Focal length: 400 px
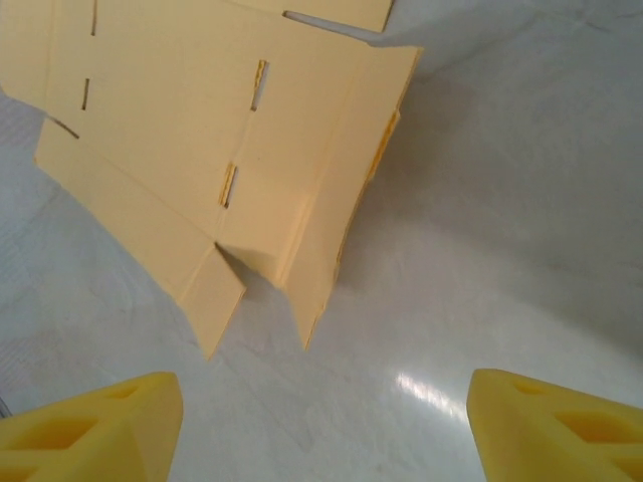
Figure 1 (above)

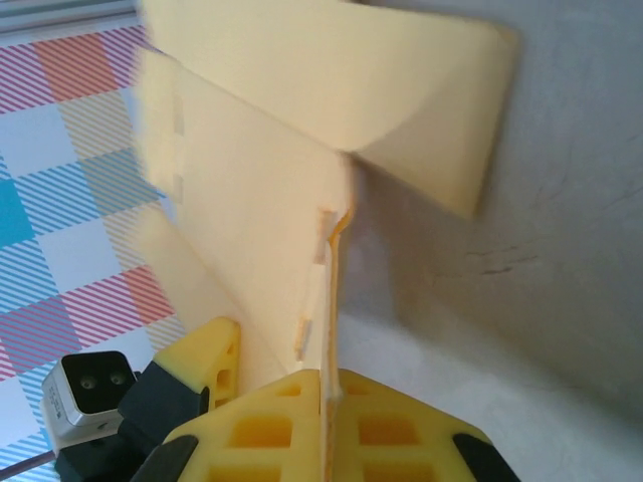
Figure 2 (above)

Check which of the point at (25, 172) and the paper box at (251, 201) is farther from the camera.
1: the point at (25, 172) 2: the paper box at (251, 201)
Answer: 1
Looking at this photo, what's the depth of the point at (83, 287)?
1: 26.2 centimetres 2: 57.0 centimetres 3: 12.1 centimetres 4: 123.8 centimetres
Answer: 2
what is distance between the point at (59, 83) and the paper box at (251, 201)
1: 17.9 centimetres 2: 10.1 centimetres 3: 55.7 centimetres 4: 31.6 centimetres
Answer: 3
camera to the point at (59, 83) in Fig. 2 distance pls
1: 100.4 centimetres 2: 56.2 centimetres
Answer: 2
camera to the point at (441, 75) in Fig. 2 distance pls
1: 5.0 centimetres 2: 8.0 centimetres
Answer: 2
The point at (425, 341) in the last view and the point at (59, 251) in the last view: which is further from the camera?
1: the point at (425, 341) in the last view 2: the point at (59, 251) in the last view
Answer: 2
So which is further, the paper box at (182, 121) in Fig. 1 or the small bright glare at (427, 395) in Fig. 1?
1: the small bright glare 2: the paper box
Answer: 2
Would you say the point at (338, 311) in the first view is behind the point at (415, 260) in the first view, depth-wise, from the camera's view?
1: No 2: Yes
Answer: 2
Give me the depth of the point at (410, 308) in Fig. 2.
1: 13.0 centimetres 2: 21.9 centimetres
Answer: 1
